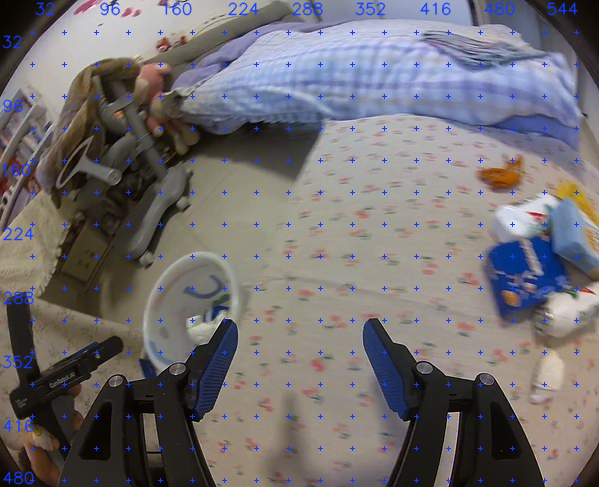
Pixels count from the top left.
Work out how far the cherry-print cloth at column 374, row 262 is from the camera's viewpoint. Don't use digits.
two hundred eight millimetres
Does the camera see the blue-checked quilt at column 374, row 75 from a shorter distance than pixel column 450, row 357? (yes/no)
no
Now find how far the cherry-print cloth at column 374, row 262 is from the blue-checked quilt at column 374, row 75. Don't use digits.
three hundred eighty-nine millimetres
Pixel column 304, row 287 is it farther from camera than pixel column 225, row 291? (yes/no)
no
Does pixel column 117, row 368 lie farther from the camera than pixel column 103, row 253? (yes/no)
no
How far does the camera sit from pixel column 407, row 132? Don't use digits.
two hundred seventy-seven millimetres
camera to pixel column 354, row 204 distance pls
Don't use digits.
two hundred fifty-one millimetres
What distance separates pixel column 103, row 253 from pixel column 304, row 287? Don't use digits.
one thousand seven hundred twenty-eight millimetres
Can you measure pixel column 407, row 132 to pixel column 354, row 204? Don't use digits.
one hundred sixty-five millimetres
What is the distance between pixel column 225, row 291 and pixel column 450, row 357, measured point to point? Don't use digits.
three hundred seventy-eight millimetres
